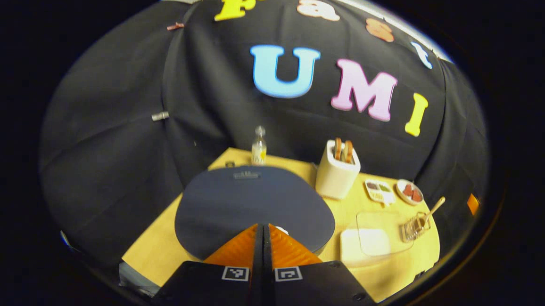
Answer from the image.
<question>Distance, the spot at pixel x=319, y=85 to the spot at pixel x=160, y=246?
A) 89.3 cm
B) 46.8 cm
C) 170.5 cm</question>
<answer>A</answer>
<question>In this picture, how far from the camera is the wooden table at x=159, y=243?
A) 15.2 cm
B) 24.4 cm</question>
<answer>B</answer>
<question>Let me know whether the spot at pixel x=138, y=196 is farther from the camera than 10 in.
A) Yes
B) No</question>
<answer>A</answer>
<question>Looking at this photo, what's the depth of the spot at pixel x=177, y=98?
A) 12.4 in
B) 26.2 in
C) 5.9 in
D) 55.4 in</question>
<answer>B</answer>
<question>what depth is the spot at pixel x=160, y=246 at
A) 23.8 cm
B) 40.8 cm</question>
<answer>A</answer>
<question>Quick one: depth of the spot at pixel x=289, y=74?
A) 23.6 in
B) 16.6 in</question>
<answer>A</answer>
